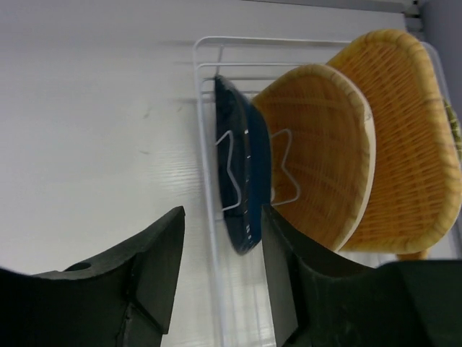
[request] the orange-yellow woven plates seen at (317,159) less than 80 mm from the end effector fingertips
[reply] no
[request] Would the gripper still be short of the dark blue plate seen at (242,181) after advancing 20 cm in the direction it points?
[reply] no
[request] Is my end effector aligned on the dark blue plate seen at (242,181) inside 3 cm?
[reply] no
